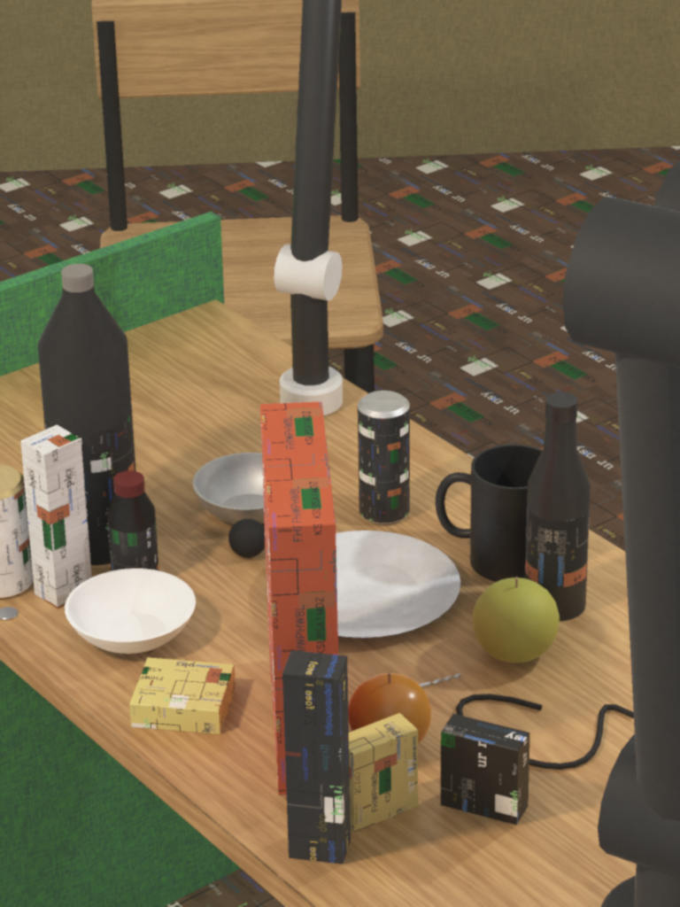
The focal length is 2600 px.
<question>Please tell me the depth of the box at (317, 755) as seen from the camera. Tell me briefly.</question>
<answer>The box at (317, 755) sits about 7.1 ft away.</answer>
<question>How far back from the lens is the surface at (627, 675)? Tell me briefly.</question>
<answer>Maybe 8.0 ft.</answer>
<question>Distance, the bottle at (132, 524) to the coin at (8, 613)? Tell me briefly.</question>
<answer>Around 0.5 ft.</answer>
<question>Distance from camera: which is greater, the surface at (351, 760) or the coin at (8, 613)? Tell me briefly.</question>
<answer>The farther one is the coin at (8, 613).</answer>
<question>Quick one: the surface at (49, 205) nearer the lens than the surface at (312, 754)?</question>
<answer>No</answer>
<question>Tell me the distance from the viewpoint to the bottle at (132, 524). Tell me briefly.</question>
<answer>It's roughly 8.3 ft from the lens.</answer>
